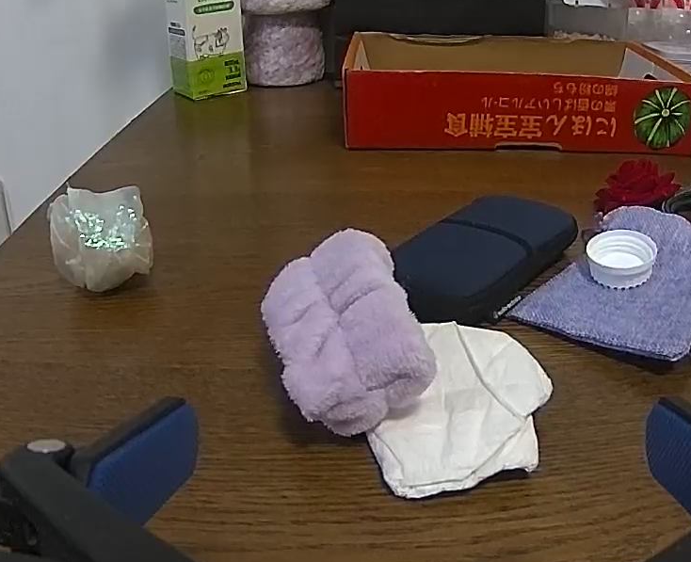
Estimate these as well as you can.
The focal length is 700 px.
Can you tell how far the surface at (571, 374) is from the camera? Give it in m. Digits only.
0.315

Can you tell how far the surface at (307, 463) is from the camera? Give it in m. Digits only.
0.274

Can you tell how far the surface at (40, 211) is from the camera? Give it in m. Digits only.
0.511

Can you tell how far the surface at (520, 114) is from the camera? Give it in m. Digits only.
0.581

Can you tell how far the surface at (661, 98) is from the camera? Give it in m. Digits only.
0.563

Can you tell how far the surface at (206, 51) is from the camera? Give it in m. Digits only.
0.779

